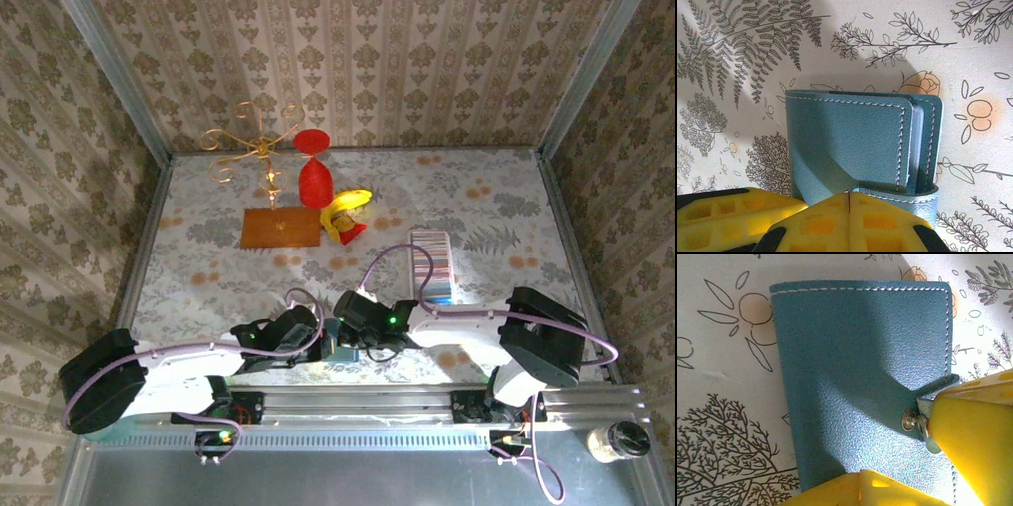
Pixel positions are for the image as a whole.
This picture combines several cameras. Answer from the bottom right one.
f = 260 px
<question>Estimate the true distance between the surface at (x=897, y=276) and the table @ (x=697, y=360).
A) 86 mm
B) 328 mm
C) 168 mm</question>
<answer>A</answer>
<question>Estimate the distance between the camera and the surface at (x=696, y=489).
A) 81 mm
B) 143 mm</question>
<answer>A</answer>
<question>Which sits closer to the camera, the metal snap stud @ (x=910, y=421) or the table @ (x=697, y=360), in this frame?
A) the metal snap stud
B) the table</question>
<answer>B</answer>
